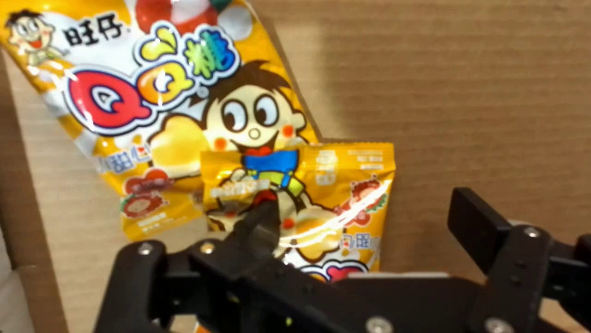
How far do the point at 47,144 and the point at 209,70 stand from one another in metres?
0.072

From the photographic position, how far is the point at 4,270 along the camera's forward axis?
13.7cm

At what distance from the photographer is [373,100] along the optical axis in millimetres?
153

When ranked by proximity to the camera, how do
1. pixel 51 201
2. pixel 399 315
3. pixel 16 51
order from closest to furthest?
pixel 399 315 < pixel 16 51 < pixel 51 201

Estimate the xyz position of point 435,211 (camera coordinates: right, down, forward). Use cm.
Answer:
(7.0, 2.3, 17.4)

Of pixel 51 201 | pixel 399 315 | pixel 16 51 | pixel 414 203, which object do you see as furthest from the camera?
pixel 414 203

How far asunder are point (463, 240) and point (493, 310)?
0.264ft

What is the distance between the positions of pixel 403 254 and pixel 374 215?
4.0 centimetres

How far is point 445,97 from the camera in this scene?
0.159 meters

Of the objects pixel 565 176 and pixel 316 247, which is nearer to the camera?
pixel 316 247

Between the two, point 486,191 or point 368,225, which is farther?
point 486,191

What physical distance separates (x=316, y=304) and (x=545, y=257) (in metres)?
0.069

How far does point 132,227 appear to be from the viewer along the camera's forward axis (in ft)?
0.465

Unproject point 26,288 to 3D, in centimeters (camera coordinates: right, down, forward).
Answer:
(-11.9, 5.3, 14.8)

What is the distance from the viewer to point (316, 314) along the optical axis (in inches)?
2.98

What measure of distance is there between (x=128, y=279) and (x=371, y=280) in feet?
0.218

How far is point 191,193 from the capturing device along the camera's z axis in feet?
0.459

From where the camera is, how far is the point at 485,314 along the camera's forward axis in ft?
0.235

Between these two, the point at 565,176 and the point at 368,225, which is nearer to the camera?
the point at 368,225

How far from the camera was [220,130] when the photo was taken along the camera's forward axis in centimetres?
13.4

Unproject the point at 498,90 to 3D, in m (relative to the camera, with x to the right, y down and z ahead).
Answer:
(0.096, -0.037, 0.163)

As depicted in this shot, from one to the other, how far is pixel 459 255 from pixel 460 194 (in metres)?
0.052

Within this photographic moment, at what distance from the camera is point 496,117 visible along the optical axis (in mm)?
166
